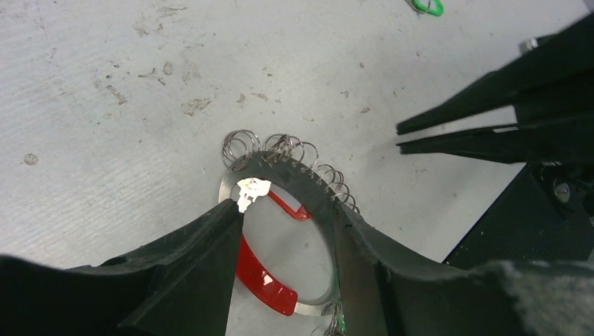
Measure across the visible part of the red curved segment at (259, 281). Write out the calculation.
Actual span ~ 1.6 cm
Edges: (251, 290), (269, 273)
Apparent span = sqrt((269 - 251)**2 + (290 - 273)**2) = 25 px
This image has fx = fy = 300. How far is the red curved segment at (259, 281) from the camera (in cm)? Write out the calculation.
Distance = focal length * actual span / apparent span = 300 * 1.6 / 25 = 19.2 cm
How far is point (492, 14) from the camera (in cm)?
38.3
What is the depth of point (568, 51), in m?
0.129
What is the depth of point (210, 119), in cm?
22.0
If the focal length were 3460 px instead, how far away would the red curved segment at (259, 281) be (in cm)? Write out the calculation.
Distance = focal length * actual span / apparent span = 3460 * 1.6 / 25 = 221.4 cm
